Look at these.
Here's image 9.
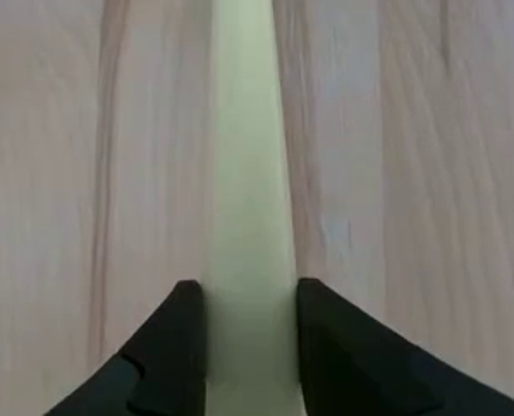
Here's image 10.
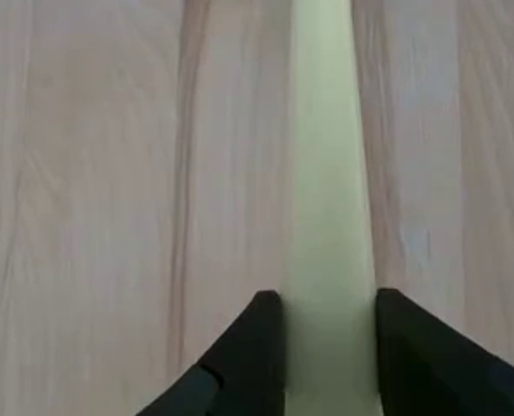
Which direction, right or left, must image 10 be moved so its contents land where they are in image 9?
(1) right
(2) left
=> 2
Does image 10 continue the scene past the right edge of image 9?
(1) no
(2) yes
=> 1
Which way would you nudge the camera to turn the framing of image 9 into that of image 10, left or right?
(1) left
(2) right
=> 1
